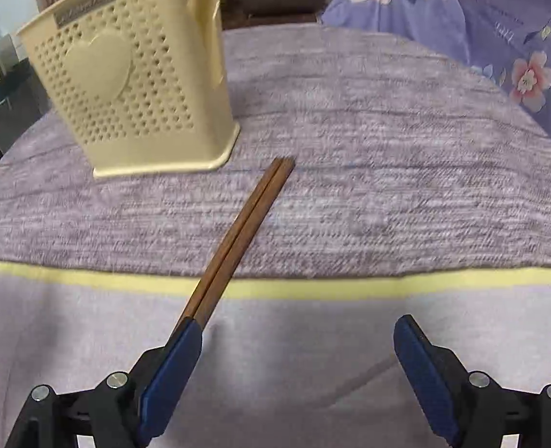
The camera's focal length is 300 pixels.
- What is the distance between the camera and point column 331, row 37? Give it in m. Return JSON.
- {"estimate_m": 0.397}
- how far between point column 171, row 55 and point column 486, row 363
Give it in m. Return JSON.
- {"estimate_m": 0.230}
- depth from camera for point column 114, row 259
Give it in m. Return JSON.
- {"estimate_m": 0.171}
